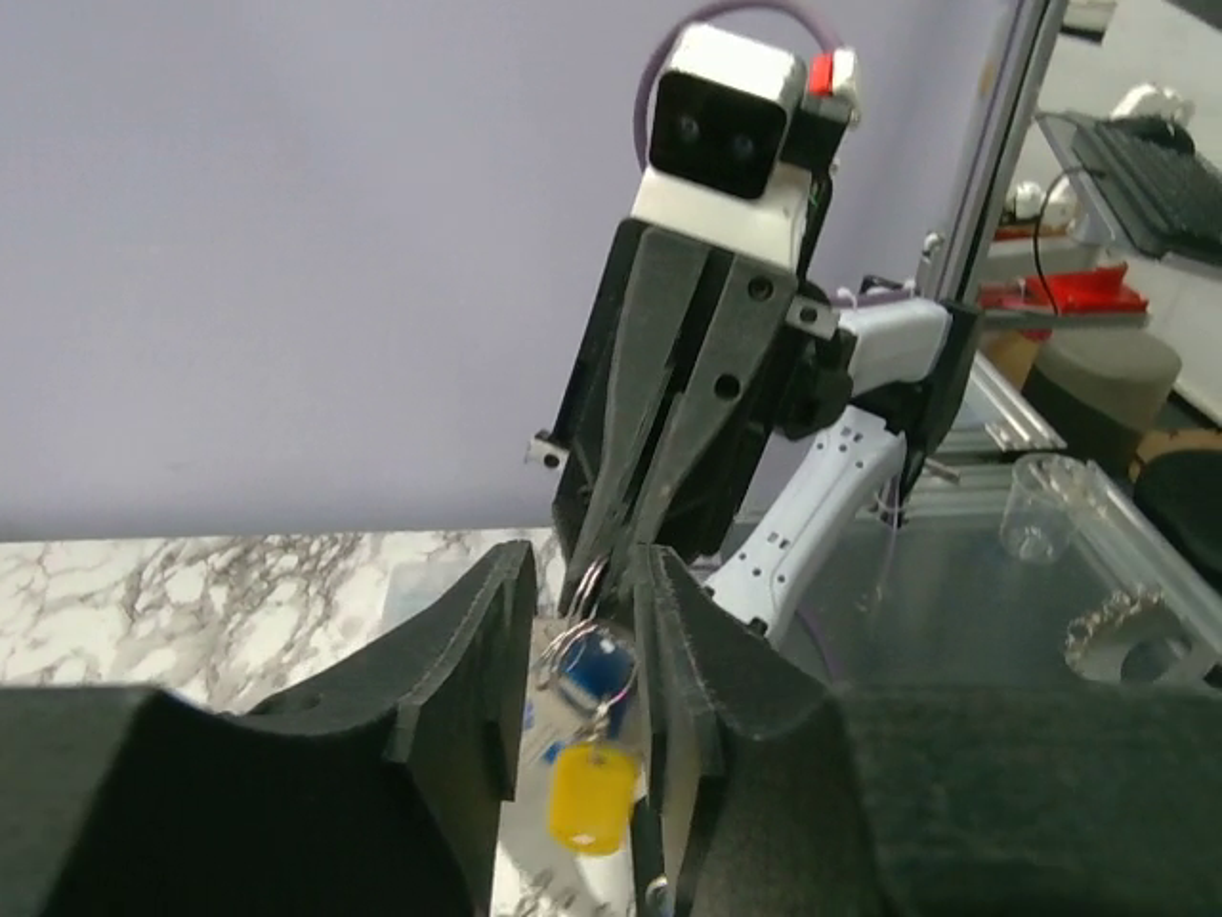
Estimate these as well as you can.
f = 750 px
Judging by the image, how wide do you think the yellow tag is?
2.1 cm.

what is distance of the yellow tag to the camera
18.2 cm.

